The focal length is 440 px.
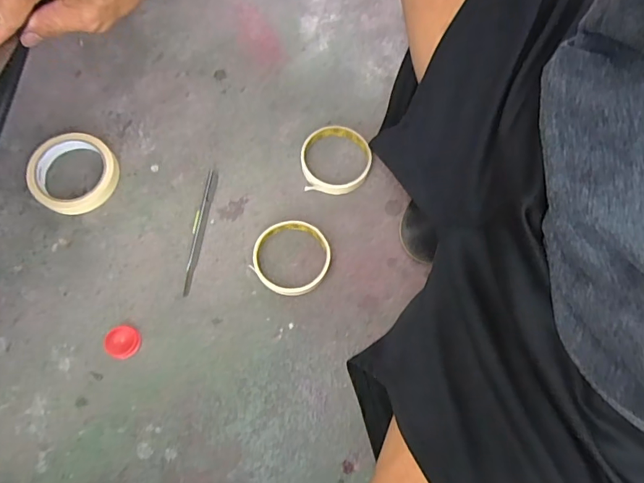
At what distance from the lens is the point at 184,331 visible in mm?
481

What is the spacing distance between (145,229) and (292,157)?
0.640 ft

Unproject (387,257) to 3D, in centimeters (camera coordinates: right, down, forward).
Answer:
(7.6, 1.8, 51.2)

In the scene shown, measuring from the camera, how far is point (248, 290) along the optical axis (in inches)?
19.65

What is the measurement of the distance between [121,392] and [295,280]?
21.6 centimetres

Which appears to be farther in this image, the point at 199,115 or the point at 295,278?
the point at 199,115

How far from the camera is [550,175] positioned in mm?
268

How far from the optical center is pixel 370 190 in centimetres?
53.5

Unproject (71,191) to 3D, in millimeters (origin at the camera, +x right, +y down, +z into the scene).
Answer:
(-300, -60, 529)

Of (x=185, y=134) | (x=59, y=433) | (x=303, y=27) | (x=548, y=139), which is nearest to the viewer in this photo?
(x=548, y=139)

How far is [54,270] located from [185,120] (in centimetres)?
23.3

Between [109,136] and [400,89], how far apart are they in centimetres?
36.5

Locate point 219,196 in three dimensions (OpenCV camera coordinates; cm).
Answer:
(-12.3, -5.4, 53.0)

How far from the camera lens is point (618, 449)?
277mm

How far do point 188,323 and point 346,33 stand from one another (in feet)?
1.442

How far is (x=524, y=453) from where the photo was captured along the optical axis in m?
0.275

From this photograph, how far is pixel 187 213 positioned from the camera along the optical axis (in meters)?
0.521

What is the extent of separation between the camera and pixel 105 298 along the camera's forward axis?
492mm

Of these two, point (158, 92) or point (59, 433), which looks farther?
point (158, 92)

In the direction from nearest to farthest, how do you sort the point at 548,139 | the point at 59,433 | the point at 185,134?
the point at 548,139, the point at 59,433, the point at 185,134

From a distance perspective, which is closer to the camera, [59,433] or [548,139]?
[548,139]

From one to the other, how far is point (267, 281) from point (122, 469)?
23.4 centimetres

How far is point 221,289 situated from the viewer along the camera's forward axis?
0.497 meters
